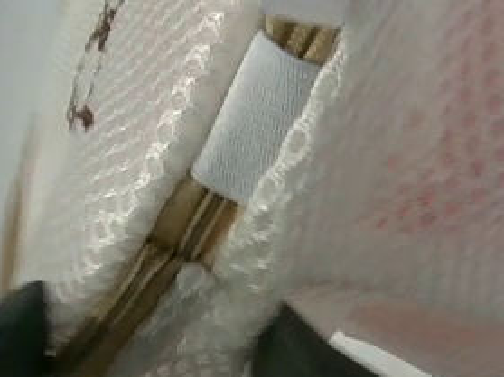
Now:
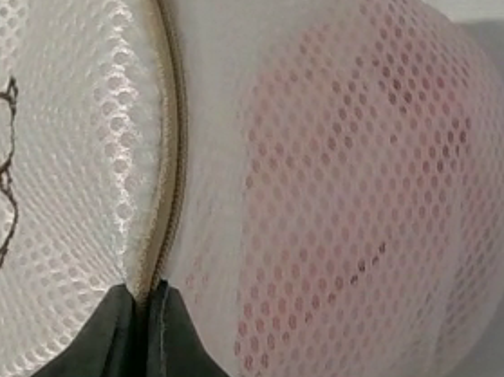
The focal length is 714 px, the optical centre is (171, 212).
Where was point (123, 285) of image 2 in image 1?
moved
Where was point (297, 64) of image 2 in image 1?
out of view
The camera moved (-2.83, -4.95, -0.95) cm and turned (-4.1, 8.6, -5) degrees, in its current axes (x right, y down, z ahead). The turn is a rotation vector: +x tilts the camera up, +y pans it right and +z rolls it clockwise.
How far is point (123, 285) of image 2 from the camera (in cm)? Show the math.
Same point in image 1: it moved, so can't triangulate
Depth by eye ≈ 13.9 cm
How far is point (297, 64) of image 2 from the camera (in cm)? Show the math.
Same point in image 1: out of view, so can't triangulate
Depth by eye ≈ 17.1 cm
